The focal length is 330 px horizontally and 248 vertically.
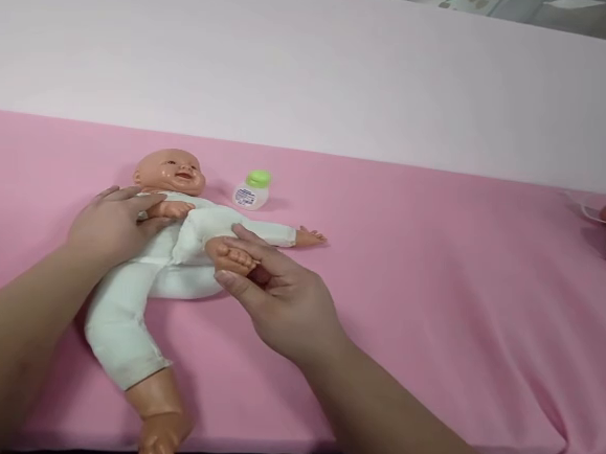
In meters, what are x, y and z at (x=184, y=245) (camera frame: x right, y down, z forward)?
(-0.130, 0.033, 0.379)

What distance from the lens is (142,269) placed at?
0.343m

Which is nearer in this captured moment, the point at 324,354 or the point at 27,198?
the point at 324,354

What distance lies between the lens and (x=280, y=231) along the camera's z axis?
53.5cm

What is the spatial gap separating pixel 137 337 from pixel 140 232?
0.447 feet

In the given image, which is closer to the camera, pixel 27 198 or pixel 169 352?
pixel 169 352

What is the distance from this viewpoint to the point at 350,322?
478mm

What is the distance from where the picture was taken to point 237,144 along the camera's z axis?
2.861 ft

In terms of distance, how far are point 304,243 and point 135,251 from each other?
0.282 m

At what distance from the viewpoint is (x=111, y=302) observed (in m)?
0.305

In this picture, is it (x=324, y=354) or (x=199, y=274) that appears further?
(x=199, y=274)

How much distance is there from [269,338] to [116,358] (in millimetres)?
134

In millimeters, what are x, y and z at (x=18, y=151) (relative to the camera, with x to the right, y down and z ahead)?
(-523, -177, 486)

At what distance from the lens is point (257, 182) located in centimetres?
57.4

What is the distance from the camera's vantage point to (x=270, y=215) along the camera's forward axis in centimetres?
62.5

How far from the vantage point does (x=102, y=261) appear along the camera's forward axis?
316 mm

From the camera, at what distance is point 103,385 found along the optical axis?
30.2 centimetres

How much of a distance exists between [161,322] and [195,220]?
15.3 cm

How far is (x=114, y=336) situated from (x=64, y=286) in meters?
0.074

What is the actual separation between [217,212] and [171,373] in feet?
0.666

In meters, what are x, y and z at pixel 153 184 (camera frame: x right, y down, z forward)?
(-0.211, -0.077, 0.460)
